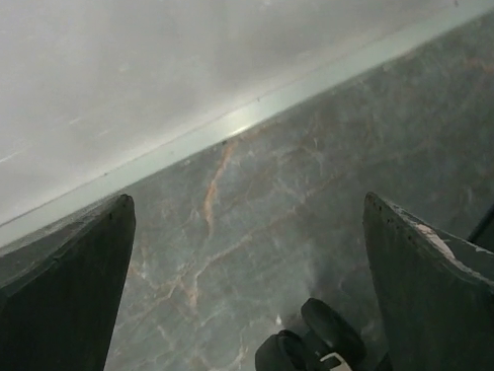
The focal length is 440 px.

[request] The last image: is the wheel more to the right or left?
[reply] right
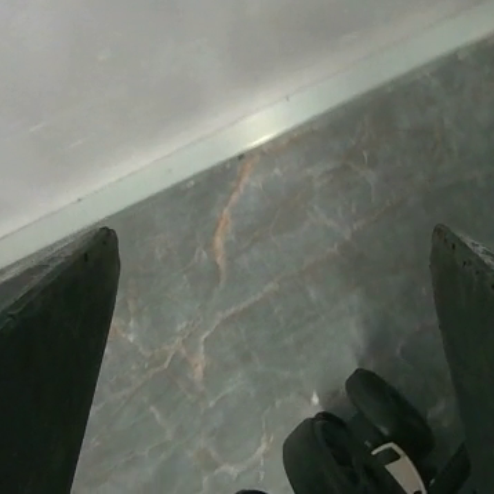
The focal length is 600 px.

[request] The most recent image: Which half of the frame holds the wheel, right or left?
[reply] right
